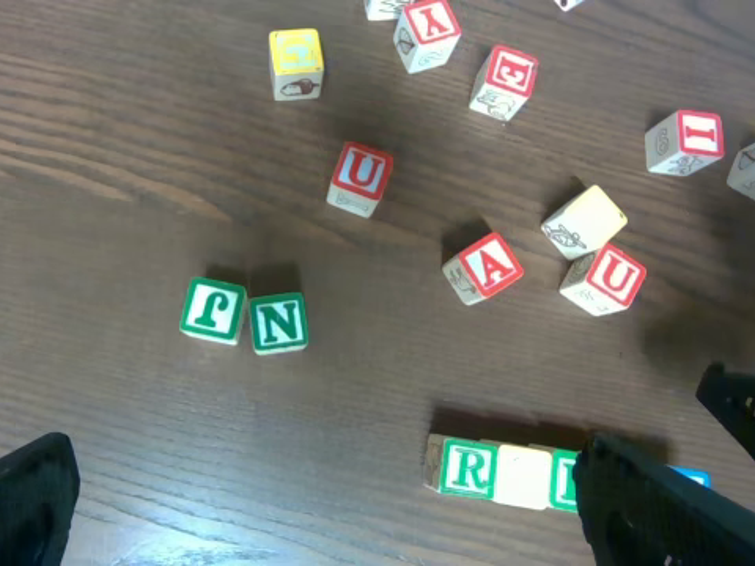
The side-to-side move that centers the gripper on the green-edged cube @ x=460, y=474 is 7 centimeters right.
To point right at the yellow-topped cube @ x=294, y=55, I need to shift 2 centimeters left and 6 centimeters up.
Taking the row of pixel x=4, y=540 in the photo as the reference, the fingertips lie above it.
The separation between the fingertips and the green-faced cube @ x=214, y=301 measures 19 centimeters.
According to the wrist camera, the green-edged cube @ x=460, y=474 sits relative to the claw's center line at 13 centimeters down.
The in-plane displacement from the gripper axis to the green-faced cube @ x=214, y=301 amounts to 6 centimeters left and 6 centimeters down.
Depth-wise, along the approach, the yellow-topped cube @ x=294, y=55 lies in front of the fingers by 26 centimeters.
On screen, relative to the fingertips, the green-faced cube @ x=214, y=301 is higher.
